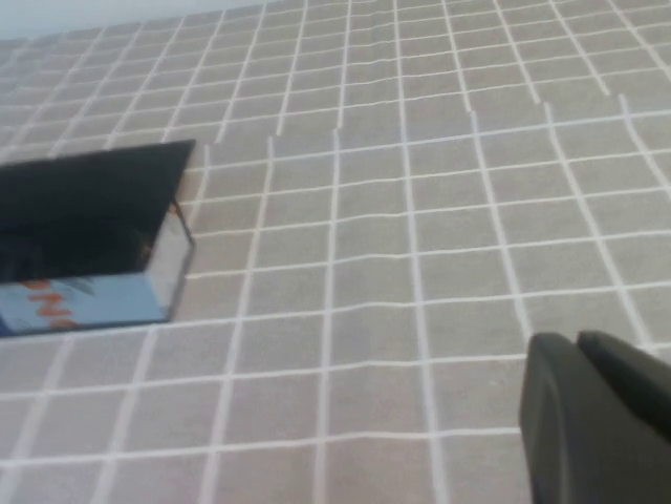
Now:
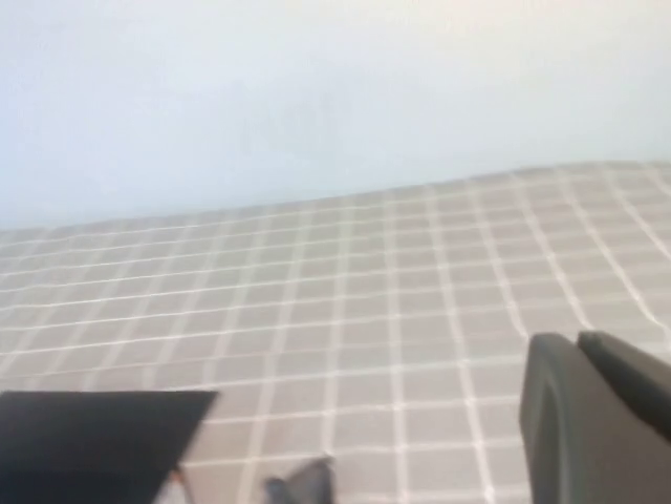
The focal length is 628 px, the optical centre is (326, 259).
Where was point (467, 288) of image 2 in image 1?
[481, 66]
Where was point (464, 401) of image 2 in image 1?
[475, 165]
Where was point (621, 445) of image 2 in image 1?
on the gripper
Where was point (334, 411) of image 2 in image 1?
[337, 181]
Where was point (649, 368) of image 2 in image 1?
on the gripper
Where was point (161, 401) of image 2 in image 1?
[152, 161]
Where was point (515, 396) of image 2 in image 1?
[529, 157]
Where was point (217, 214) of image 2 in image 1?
[209, 15]
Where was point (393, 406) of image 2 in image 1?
[399, 174]
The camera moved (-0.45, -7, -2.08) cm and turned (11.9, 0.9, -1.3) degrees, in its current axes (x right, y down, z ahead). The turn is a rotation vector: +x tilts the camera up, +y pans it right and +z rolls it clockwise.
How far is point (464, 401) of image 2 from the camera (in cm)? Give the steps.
In image 1: (475, 165)
Lens distortion: small
Without the rotation = (475, 165) rotated by (-11.9, -0.9, 1.3) degrees = (464, 300)
Disparity in y = 300 − 401 = -101 px
Pixels from centre = 300 − 259 = 41 px
Depth = (focal length × move down − pixels from centre × move ahead) ÷ disparity = (628 × (-7) − 41 × (-2.08)) ÷ (-101) = (-4396 − (-85.28)) ÷ (-101) = -4310.72 ÷ (-101) = 42.7 cm
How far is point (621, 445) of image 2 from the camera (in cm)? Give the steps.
In image 1: it moves with the camera, so can't triangulate
Depth ≈ 7.7 cm
